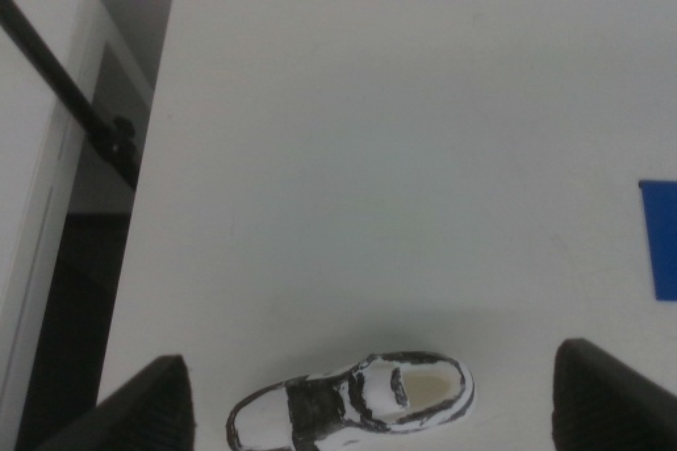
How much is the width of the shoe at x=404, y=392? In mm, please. 45 millimeters
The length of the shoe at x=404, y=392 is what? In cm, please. 16 centimeters
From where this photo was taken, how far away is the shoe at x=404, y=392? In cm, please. 35 centimeters
